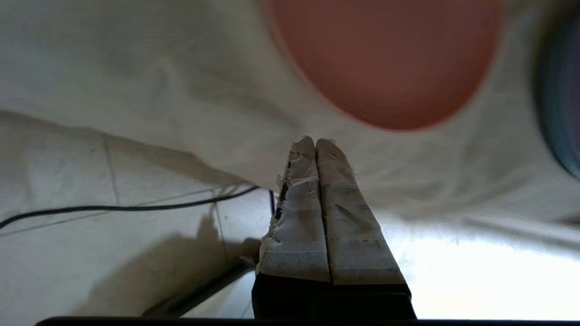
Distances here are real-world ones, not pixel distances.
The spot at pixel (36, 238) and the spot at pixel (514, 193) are 0.74 metres apart.
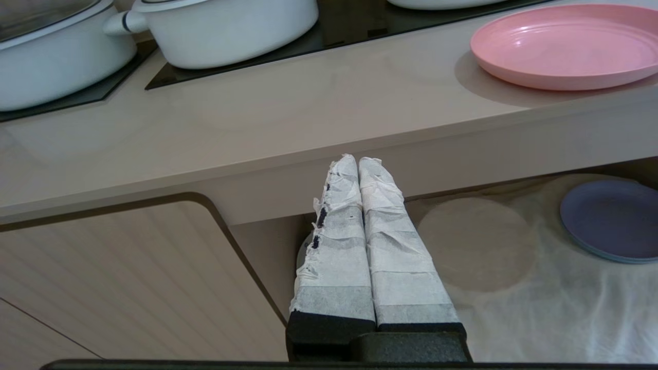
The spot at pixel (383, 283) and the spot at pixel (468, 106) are 0.32 metres apart.
